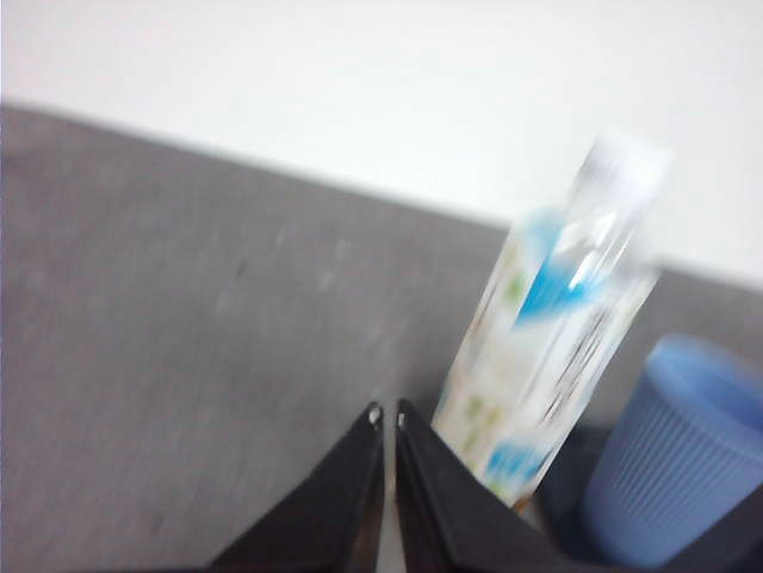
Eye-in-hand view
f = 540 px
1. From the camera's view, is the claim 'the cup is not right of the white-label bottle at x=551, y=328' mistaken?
yes
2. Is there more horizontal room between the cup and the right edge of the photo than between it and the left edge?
no
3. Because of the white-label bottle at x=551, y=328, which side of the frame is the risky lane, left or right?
right
